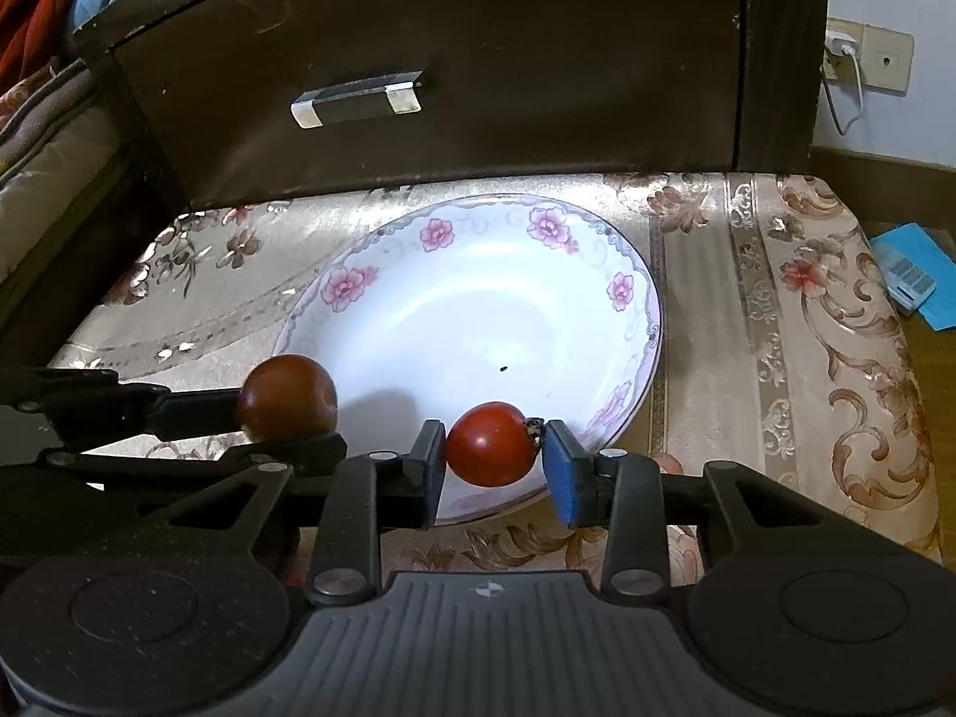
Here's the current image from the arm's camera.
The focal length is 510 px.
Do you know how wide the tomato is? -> 2.4 cm
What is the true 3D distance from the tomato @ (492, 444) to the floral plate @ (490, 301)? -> 13.0 cm
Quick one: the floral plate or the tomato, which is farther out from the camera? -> the floral plate
